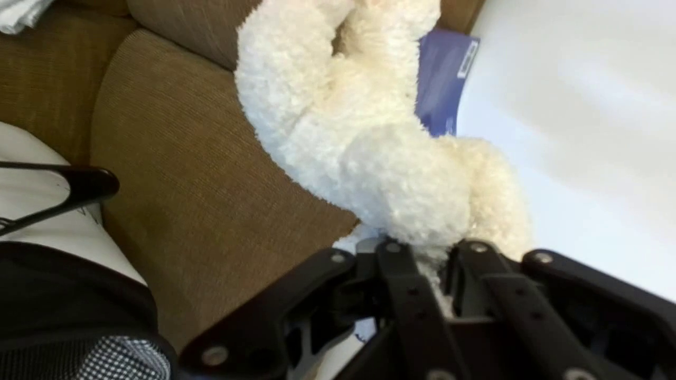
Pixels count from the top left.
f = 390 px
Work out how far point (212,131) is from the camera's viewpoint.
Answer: 504 mm
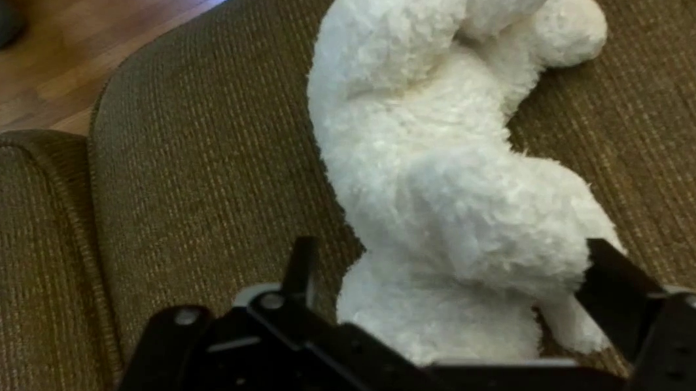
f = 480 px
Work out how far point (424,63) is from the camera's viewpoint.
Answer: 178 mm
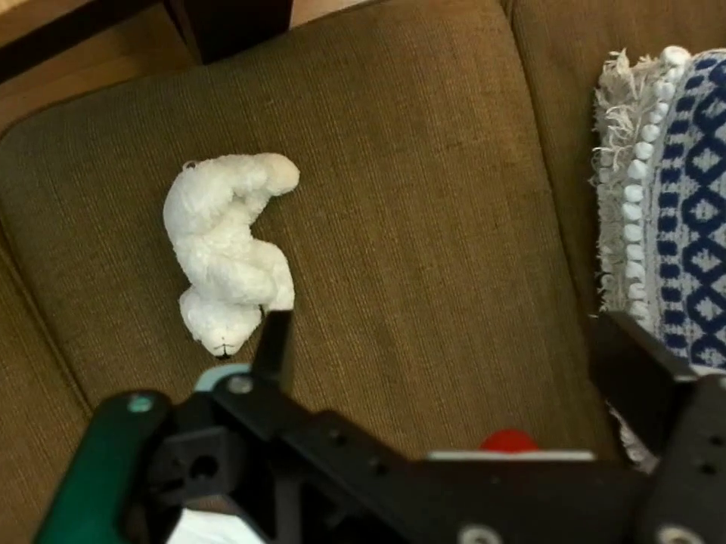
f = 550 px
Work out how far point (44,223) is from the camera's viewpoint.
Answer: 506 mm
